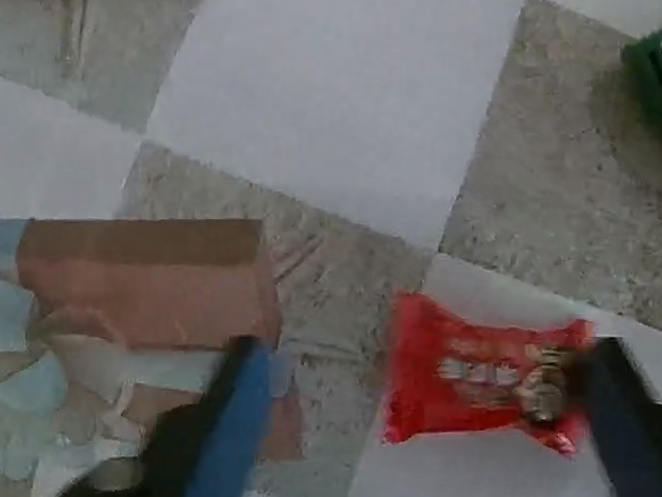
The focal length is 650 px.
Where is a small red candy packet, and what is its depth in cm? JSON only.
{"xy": [483, 383], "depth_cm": 11.6}
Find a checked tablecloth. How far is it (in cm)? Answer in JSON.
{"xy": [341, 10], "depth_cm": 13.5}
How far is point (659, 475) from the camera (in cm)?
7.8
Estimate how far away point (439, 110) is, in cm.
13.4
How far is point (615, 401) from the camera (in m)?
0.10
